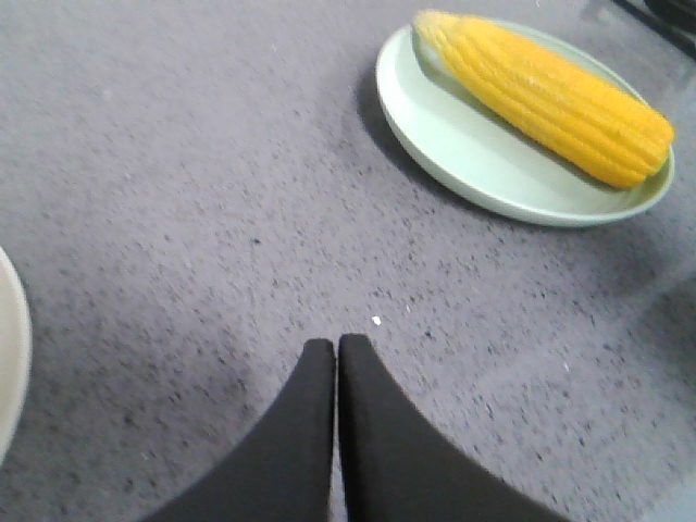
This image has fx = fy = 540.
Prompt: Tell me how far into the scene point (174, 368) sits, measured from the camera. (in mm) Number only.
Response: 227

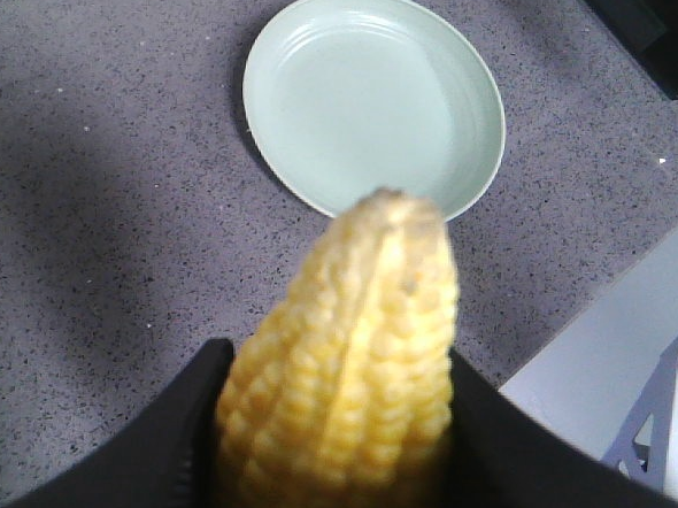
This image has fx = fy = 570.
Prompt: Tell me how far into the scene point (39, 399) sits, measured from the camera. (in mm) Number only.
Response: 324

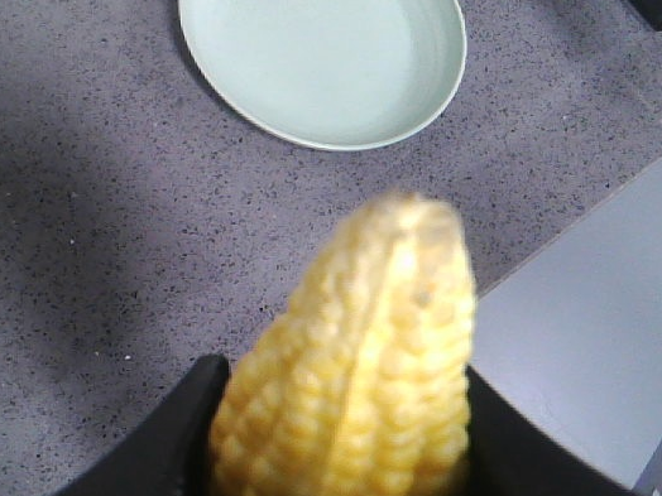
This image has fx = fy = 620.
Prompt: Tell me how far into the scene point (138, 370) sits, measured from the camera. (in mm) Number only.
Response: 347

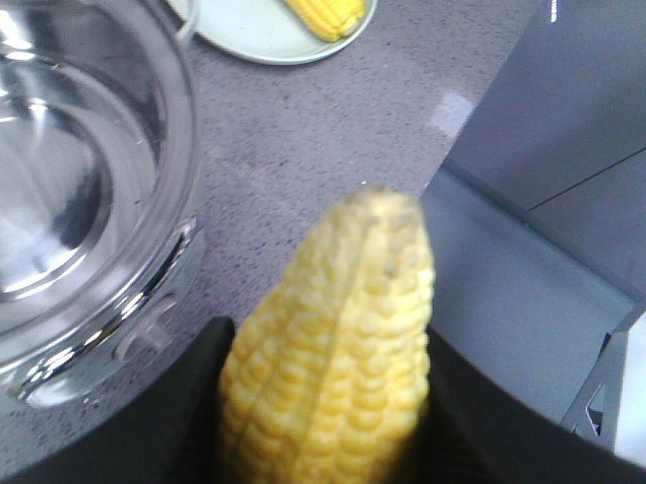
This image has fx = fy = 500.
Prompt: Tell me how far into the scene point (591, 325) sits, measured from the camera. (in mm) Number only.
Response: 1470

